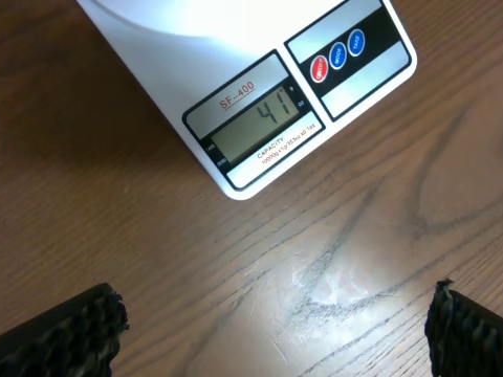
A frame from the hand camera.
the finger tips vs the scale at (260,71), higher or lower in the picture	lower
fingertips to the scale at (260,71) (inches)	6
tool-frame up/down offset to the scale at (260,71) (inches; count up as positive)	2
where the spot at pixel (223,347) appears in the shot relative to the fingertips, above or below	below
